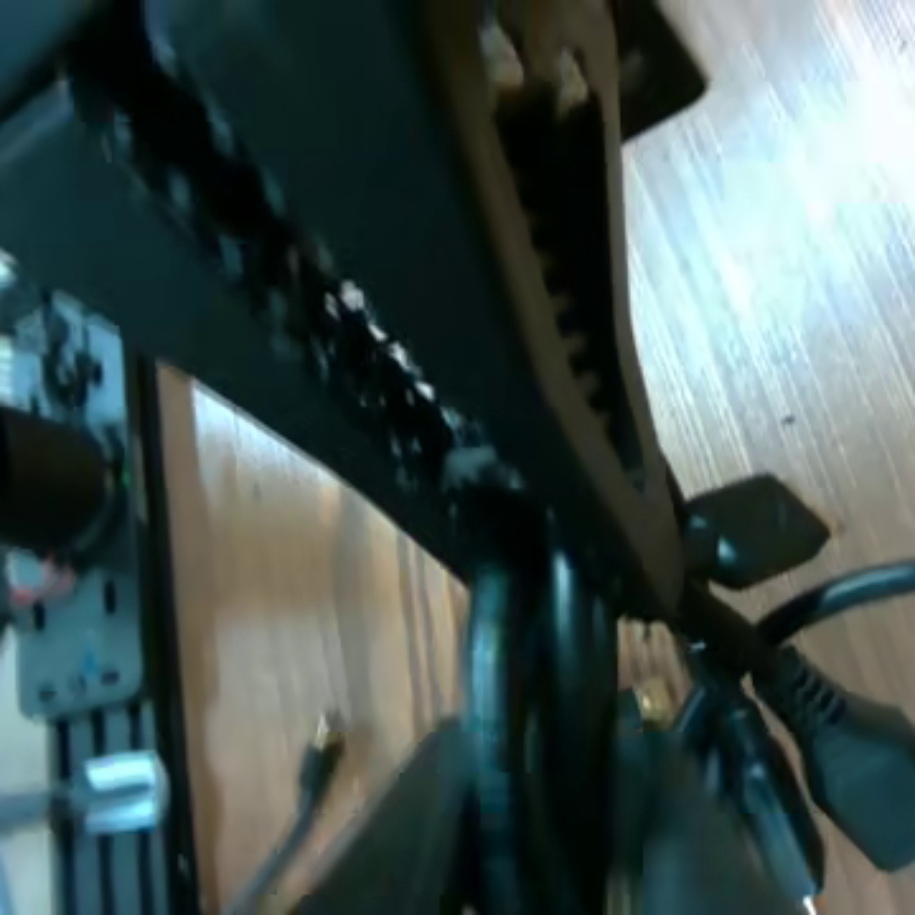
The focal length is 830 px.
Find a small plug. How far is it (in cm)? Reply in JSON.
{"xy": [893, 791], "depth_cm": 12.2}
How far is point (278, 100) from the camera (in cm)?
6.3
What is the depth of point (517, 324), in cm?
7.4
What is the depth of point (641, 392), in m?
0.107
